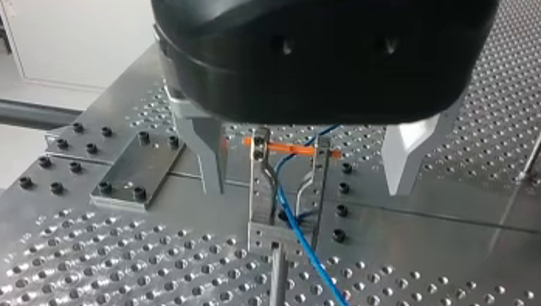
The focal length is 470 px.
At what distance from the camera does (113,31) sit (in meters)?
1.717

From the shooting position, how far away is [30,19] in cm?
175.5

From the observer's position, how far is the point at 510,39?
28.49 inches

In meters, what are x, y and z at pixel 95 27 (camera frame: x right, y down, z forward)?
(-0.633, -0.454, 1.721)

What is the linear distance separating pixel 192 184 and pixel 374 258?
16.9 cm

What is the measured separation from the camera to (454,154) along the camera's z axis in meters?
0.474

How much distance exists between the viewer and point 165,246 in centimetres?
36.0

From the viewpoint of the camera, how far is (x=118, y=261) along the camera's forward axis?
347mm

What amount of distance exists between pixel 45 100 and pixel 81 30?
0.312m

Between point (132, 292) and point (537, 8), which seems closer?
point (132, 292)

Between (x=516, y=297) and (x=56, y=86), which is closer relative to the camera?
(x=516, y=297)

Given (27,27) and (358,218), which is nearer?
(358,218)

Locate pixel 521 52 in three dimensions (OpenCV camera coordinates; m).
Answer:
(0.365, -0.146, 0.688)

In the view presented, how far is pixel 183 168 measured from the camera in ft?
1.434

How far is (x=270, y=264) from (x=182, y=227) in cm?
8.0

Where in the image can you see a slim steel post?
(276, 294)

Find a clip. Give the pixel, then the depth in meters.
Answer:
[258, 194], 0.206 meters

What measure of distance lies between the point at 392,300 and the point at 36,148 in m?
1.558

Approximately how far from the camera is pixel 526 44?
27.98 inches
